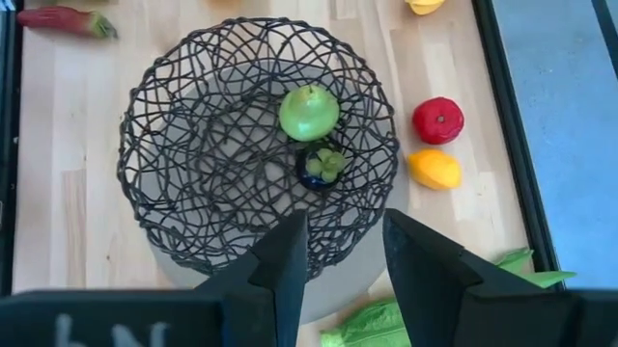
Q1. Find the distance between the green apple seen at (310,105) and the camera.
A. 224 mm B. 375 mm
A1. B

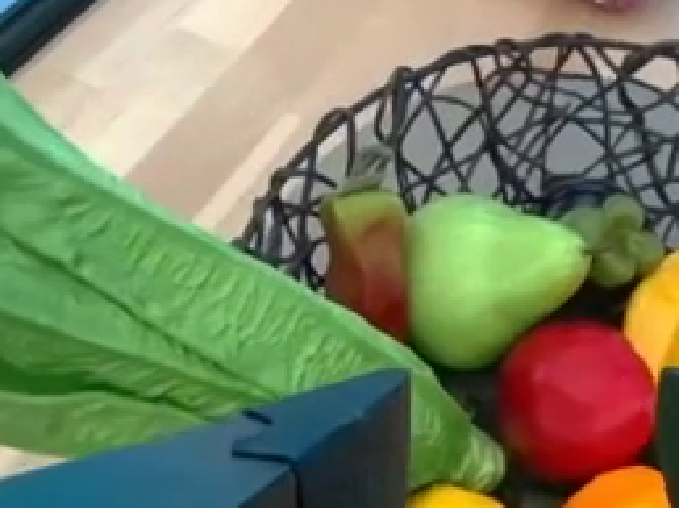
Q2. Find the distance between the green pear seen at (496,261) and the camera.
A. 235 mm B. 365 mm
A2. B

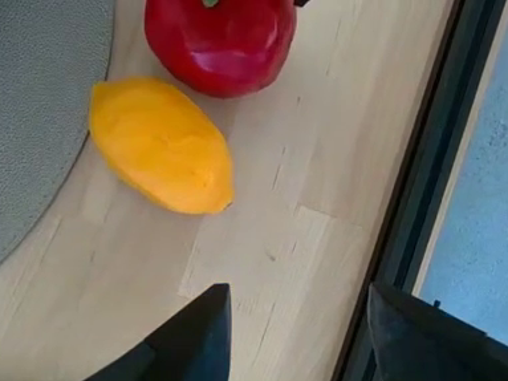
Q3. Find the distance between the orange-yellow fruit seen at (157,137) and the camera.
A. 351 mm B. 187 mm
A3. B

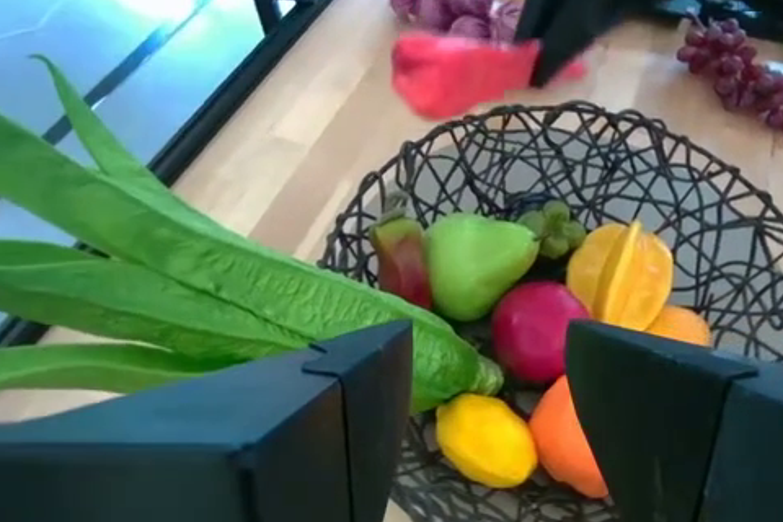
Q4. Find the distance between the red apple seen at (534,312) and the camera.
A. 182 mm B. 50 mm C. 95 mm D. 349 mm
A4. D

